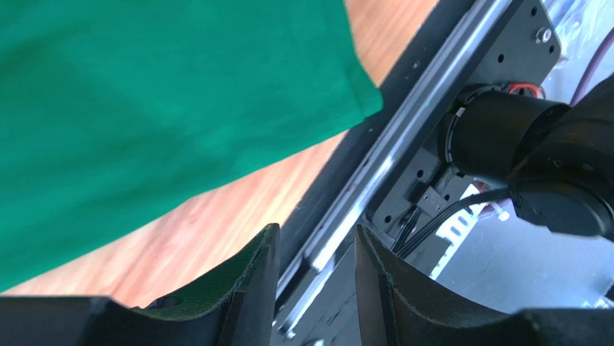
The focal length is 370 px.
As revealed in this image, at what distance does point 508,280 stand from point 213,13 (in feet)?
1.275

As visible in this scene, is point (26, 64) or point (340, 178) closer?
point (26, 64)

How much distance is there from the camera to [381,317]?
81 mm

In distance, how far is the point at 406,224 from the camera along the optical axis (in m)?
0.274

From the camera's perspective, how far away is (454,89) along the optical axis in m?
0.256

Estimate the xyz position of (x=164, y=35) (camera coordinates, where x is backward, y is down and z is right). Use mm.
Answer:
(-173, -64, -66)

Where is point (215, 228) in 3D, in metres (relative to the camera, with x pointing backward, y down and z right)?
(-0.218, 0.033, -0.055)

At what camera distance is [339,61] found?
0.703 feet

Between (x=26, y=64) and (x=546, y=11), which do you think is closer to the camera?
(x=26, y=64)

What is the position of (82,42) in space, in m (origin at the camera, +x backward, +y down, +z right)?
(-0.161, -0.056, -0.097)

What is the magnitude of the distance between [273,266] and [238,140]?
102mm

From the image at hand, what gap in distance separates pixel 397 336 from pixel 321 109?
0.167 metres

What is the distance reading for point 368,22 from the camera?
217 millimetres

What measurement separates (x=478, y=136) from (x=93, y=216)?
0.230 meters

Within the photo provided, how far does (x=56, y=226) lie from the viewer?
0.179 meters

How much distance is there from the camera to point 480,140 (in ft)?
0.767

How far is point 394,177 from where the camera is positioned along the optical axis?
10.18 inches

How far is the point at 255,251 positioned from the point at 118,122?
0.363 ft

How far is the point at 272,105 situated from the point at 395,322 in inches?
6.24

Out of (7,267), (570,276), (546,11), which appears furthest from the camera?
(570,276)

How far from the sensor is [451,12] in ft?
0.847

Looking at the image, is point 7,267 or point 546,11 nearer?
point 7,267

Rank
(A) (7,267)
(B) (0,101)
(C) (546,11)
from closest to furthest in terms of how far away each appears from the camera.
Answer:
(B) (0,101) → (A) (7,267) → (C) (546,11)
